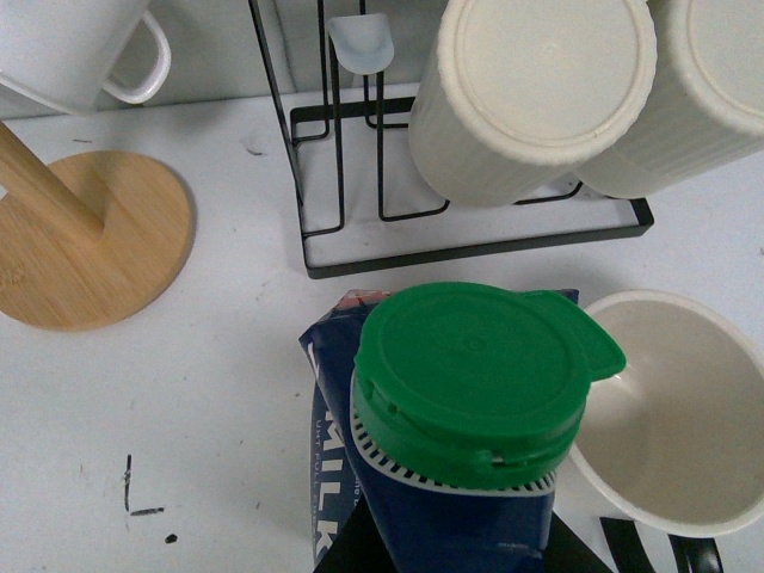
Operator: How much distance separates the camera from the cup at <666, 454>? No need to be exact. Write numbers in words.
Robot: twenty-three centimetres
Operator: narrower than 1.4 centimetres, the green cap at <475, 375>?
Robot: no
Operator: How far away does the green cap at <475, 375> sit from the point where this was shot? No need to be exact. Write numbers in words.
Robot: six centimetres
